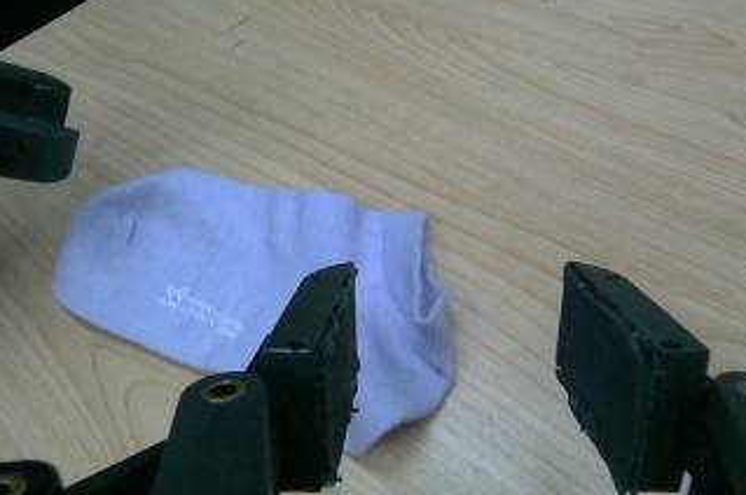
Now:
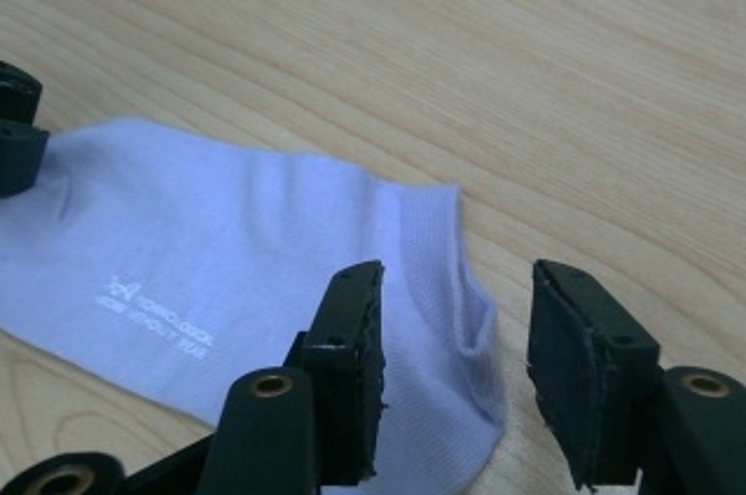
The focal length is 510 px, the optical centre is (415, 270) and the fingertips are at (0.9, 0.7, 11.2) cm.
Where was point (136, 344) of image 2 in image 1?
[186, 330]
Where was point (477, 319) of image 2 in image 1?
[432, 301]
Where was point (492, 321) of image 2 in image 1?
[443, 302]
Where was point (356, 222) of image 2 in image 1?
[349, 239]
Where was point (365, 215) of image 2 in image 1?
[356, 234]
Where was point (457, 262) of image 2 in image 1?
[420, 264]
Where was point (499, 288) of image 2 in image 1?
[455, 284]
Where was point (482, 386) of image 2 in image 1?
[434, 347]
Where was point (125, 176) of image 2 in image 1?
[177, 211]
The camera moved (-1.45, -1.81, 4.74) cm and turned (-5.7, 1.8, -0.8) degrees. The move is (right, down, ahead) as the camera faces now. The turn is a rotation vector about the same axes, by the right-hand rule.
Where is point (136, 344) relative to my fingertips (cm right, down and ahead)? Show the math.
In image 1: (186, 330)
Lens distortion: small
Corrected for the turn = (186, 330) rotated by (5.7, -1.8, 0.8) degrees = (168, 276)
Disparity in y = 276 - 344 = -68 px
Pixels from centre = 276 - 270 = 6 px
Depth = (focal length * move down - pixels from centre * move ahead) / disparity = (510 * (-1.81) - 6 * 4.74) / (-68) = (-923.1 - 28.44) / (-68) = -951.54 / (-68) = 14.0 cm
Right of the camera = (x - centre x) * depth / focal length = (136 - 415) * 14.0 / 510 = -7.7 cm
Down from the camera = (y - centre y) * depth / focal length = (344 - 270) * 14.0 / 510 = 2.0 cm
From the fingertips = (right, down, depth) - fingertips = (-7.7, 2.0, 14.0) - (0.9, 0.7, 11.2) = (-8.6, 1.3, 2.8) cm
Between the fingers? no
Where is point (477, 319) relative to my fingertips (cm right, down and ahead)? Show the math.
In image 1: (432, 301)
Lens distortion: small
Corrected for the turn = (432, 301) rotated by (5.7, -1.8, 0.8) degrees = (416, 250)
Disparity in y = 250 - 319 = -69 px
Pixels from centre = 250 - 270 = -20 px
Depth = (focal length * move down - pixels from centre * move ahead) / disparity = (510 * (-1.81) - (-20) * 4.74) / (-69) = (-923.1 - (-94.8)) / (-69) = -828.3 / (-69) = 12.0 cm
Right of the camera = (x - centre x) * depth / focal length = (477 - 415) * 12.0 / 510 = 1.5 cm
Down from the camera = (y - centre y) * depth / focal length = (319 - 270) * 12.0 / 510 = 1.2 cm
From the fingertips = (right, down, depth) - fingertips = (1.5, 1.2, 12.0) - (0.9, 0.7, 11.2) = (0.6, 0.5, 0.8) cm
Between the fingers? maybe
